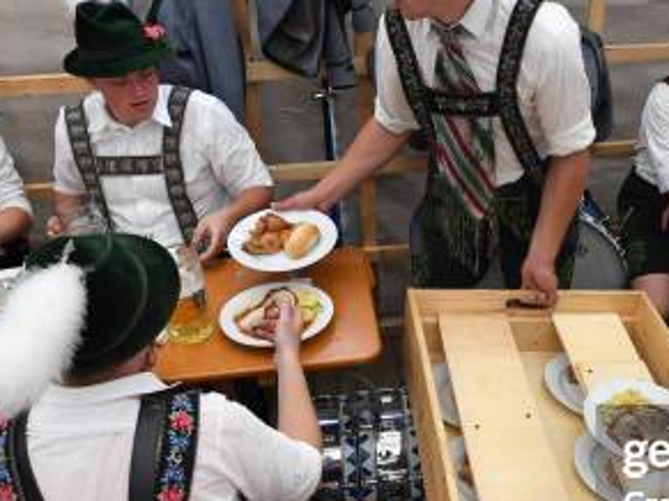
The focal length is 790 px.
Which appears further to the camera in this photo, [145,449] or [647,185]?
[647,185]

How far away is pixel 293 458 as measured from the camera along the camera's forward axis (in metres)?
1.57

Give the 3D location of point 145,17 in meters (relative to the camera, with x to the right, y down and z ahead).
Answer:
(-0.63, -0.80, 2.97)

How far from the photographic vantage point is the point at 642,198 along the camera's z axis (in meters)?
3.13

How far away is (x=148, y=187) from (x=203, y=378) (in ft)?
3.41

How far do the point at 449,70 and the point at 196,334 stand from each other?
1.04 metres

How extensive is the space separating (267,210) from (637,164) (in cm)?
154

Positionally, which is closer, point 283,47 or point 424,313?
point 424,313

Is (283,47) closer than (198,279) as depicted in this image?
No

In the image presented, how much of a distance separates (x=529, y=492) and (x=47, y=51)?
250 cm

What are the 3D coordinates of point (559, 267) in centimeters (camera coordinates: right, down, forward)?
(78, 6, 267)

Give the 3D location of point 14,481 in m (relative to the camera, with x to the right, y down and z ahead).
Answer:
(-0.53, 0.40, 1.43)

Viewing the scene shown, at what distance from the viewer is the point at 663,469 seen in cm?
158

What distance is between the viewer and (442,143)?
2.54 meters

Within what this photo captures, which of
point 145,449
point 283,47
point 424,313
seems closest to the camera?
point 145,449

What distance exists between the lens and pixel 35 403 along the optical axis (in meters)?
1.39

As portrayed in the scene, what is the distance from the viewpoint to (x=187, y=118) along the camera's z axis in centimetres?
284

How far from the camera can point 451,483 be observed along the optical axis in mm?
1537

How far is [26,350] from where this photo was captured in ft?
4.12

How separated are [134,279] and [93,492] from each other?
0.38 m

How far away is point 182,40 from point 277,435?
1.85 metres

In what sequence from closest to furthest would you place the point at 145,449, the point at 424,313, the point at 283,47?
the point at 145,449
the point at 424,313
the point at 283,47

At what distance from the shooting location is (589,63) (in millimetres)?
2851
